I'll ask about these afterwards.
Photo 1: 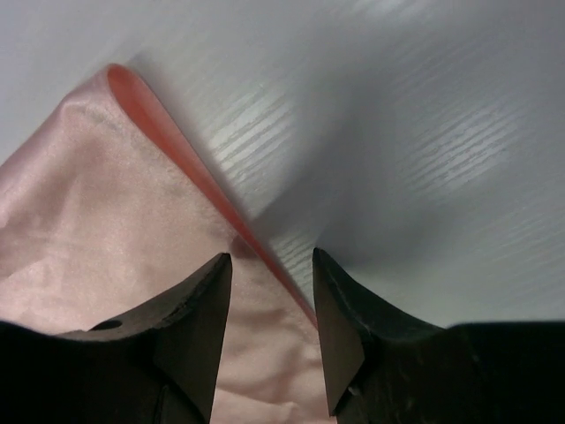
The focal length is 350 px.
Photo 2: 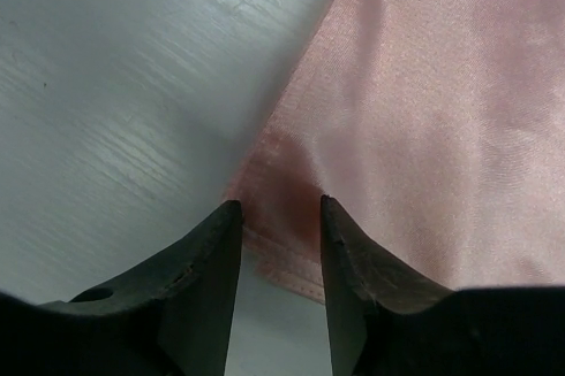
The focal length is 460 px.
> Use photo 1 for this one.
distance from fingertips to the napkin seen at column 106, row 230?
0.085 m.
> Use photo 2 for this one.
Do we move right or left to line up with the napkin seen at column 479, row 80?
Right.
